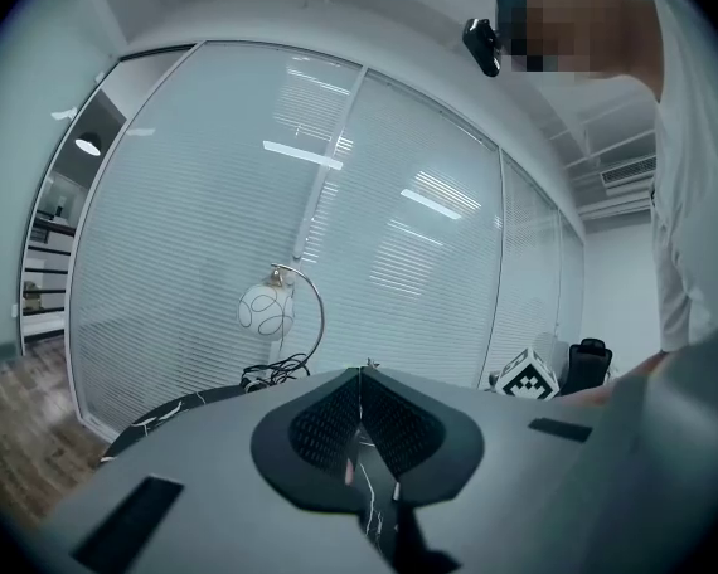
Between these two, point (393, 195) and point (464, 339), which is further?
point (464, 339)

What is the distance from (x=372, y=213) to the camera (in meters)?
0.747

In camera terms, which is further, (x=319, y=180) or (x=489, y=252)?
(x=489, y=252)

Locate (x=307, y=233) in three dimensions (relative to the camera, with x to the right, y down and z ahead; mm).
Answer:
(-187, -196, 667)

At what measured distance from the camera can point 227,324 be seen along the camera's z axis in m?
0.602

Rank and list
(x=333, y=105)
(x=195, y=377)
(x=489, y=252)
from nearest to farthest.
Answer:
1. (x=195, y=377)
2. (x=333, y=105)
3. (x=489, y=252)

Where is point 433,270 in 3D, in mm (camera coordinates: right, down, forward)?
(343, -77, 834)

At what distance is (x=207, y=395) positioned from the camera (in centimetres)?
42.2

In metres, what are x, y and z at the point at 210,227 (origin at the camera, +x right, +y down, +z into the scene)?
(-0.544, -0.215, 0.575)

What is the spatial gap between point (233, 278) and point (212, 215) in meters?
0.255

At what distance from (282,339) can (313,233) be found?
1.330 ft

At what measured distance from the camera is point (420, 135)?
819 mm

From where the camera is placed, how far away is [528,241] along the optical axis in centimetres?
110.1

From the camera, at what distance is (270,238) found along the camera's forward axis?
64.1 centimetres

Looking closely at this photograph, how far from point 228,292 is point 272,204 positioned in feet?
1.185

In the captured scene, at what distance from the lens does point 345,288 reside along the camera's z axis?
72.2 cm

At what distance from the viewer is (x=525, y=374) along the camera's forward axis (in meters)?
0.193

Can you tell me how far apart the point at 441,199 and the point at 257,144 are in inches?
34.46

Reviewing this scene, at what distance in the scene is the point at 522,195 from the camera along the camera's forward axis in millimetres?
1098

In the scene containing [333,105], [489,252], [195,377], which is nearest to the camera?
[195,377]

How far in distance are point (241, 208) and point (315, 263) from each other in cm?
35.2

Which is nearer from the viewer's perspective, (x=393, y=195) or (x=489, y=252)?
(x=393, y=195)

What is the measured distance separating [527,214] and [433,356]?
130.5cm
